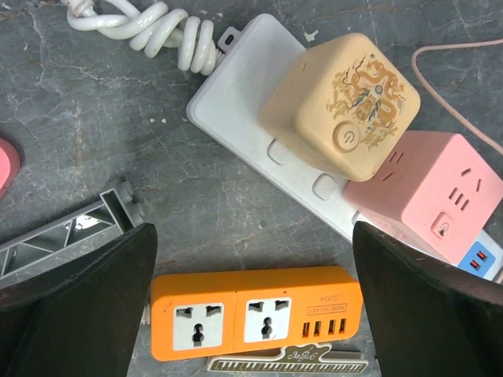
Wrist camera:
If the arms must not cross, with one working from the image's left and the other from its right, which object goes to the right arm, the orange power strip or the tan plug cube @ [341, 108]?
the tan plug cube
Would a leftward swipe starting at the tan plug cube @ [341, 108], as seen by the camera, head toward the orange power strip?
yes
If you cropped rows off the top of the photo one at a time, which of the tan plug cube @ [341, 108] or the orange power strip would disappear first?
the tan plug cube
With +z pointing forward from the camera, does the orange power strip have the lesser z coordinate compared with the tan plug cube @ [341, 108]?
no
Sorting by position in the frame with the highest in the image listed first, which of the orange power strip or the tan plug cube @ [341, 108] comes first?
the tan plug cube
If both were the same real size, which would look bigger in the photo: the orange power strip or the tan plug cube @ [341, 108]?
the tan plug cube
